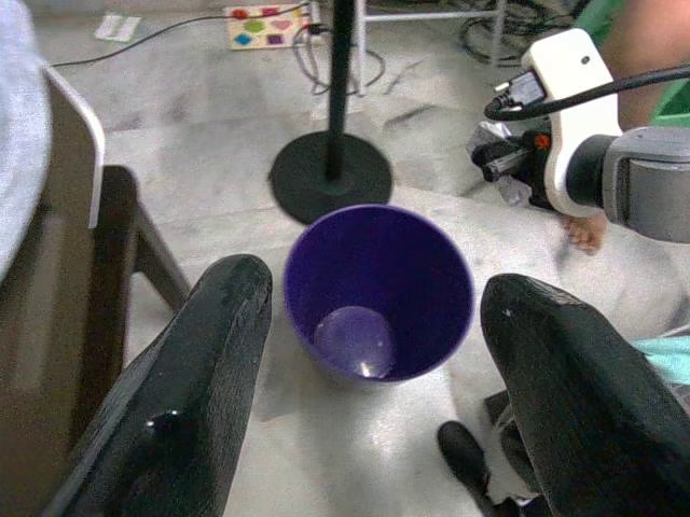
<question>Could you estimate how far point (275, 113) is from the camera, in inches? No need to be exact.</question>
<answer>43 in</answer>
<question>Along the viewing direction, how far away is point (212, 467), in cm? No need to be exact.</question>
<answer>6 cm</answer>
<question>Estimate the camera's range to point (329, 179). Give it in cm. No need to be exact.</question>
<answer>100 cm</answer>
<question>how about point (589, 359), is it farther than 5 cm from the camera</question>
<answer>Yes</answer>
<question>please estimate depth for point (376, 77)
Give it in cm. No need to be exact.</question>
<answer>121 cm</answer>
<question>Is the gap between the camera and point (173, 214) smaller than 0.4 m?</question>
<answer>No</answer>
